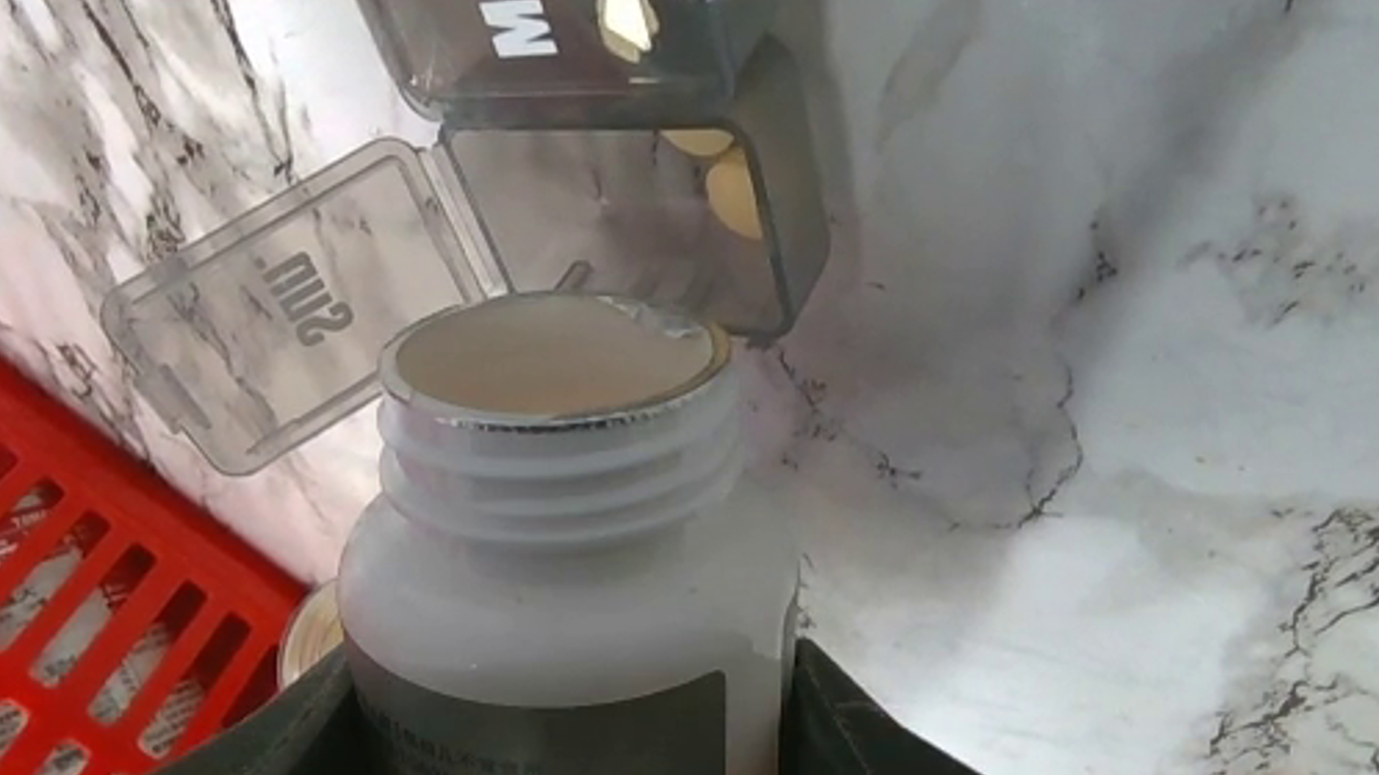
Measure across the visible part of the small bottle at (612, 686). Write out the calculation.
True size ≈ 4.4 cm
Endpoints: (358, 686), (785, 686)
Size in pixels = 785 - 358 = 427 px
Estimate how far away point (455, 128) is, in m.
0.114
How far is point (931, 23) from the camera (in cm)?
10.6
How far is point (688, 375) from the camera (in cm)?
10.1
